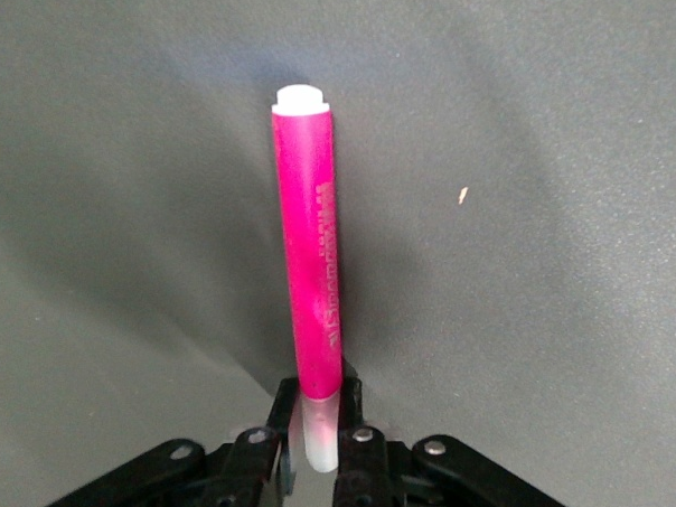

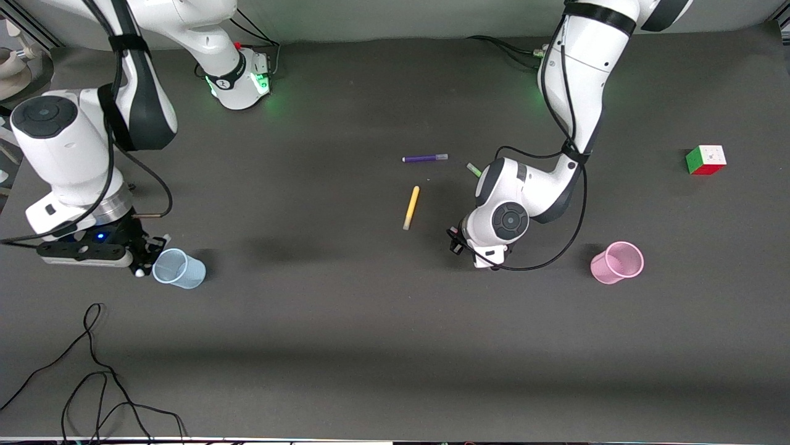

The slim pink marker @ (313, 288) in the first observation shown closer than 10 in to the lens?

Yes.

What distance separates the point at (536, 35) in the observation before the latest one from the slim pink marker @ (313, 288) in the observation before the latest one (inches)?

3.5

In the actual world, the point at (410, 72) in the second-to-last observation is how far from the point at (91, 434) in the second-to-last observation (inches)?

7.7

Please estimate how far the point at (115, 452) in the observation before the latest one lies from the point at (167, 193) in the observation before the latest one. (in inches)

5.1

